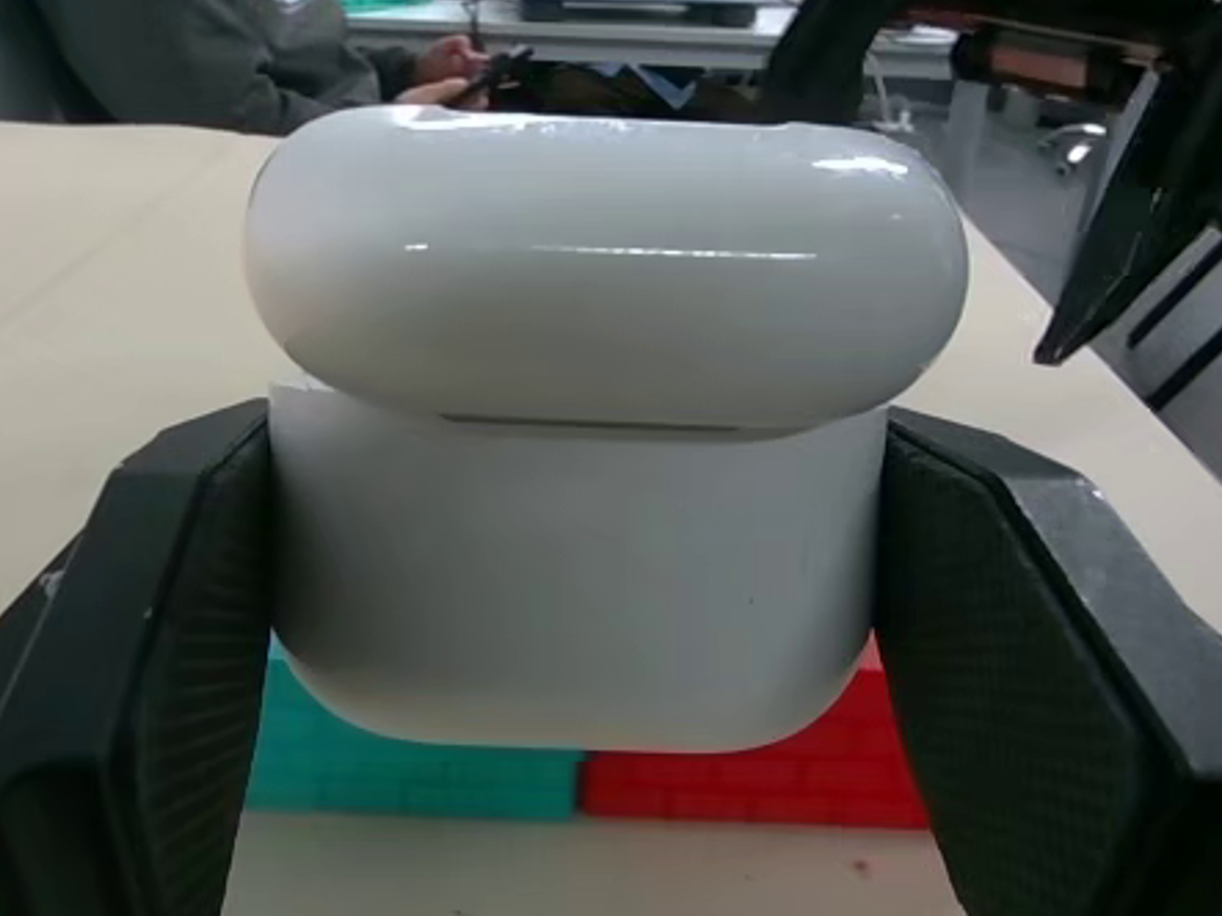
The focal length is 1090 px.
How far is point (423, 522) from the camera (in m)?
0.08
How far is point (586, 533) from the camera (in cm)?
8.3
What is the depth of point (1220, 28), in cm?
18.9
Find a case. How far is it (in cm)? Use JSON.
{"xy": [602, 445], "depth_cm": 8.1}
